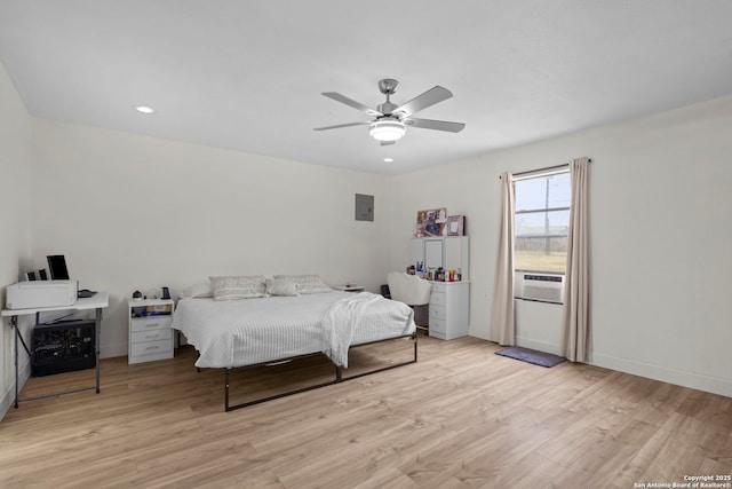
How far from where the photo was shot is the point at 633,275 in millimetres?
3826

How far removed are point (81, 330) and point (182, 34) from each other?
334cm

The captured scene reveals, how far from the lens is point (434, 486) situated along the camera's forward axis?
2014mm

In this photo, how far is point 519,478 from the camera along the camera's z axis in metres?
2.08

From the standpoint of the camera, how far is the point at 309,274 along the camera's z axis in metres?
5.87

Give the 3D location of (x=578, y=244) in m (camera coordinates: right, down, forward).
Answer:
(2.44, 0.00, 4.15)

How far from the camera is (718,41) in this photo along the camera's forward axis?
2381mm

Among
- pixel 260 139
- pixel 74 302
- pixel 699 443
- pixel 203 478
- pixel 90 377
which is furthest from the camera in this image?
pixel 260 139

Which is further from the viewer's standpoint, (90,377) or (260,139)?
(260,139)

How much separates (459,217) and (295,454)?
4.14 m

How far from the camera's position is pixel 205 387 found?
133 inches

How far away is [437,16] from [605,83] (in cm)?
176

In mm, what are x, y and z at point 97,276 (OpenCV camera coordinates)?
(-3180, 380, 4289)

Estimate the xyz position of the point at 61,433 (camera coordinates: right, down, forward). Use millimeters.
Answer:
(-2134, 1321, 2533)

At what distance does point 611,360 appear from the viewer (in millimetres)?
3963

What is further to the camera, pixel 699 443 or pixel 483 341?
pixel 483 341

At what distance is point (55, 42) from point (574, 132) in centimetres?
491

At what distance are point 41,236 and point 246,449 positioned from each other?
3.57 metres

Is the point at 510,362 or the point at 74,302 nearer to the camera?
the point at 74,302

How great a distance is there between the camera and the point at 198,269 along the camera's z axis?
16.1ft

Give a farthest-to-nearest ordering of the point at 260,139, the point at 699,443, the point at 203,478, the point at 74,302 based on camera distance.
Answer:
the point at 260,139 > the point at 74,302 > the point at 699,443 > the point at 203,478

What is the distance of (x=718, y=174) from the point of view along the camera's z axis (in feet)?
10.9

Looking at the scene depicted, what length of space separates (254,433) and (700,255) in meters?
4.20
